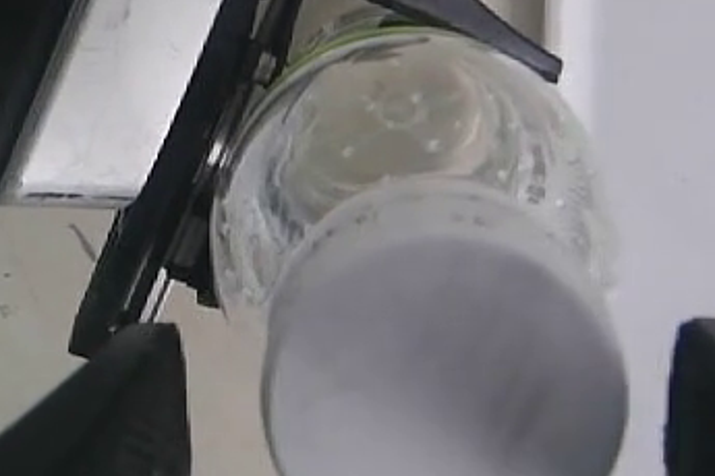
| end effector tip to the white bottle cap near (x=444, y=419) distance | 1.4 centimeters |
